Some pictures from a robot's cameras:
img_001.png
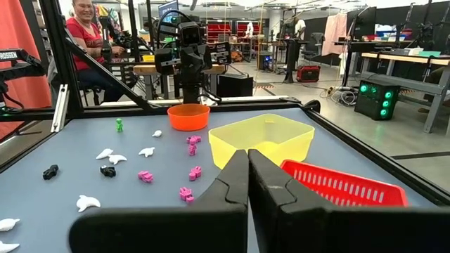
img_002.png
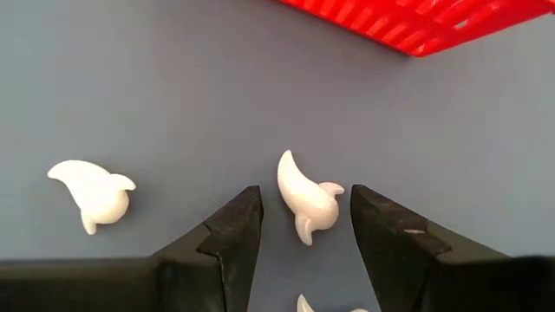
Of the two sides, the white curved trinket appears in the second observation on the left.
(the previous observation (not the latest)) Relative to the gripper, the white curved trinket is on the left.
